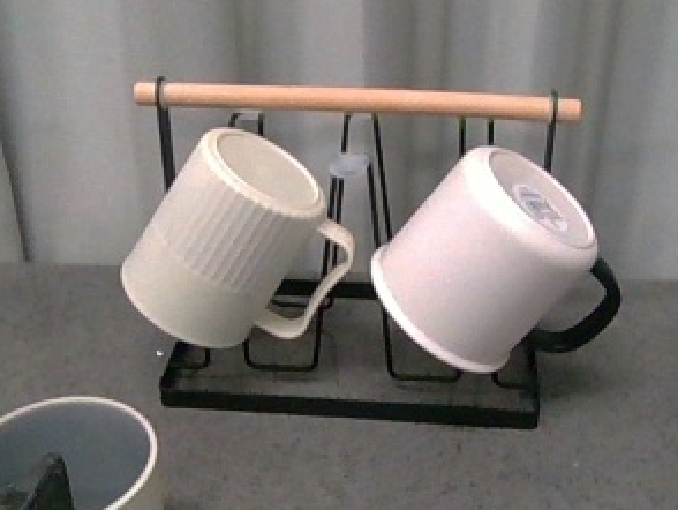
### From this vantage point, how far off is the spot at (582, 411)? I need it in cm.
54.8

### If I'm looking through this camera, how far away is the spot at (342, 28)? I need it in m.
0.609

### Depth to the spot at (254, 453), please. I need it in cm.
51.7

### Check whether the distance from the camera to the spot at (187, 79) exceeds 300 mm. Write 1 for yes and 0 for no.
1

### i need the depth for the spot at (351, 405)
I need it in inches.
21.2

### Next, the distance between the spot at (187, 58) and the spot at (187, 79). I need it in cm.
1.4

